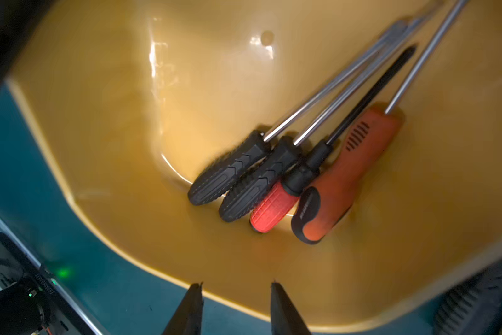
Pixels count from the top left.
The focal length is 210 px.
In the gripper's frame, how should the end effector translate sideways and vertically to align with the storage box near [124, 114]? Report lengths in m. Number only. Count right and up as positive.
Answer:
(-0.06, 0.07)
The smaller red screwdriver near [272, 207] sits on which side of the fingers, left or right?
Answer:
right
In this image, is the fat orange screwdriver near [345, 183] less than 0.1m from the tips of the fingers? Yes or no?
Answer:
Yes
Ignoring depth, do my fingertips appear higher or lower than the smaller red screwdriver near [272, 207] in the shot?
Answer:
Lower
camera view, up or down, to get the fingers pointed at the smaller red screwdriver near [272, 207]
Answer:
up
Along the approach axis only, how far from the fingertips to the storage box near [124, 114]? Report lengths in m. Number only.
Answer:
0.07
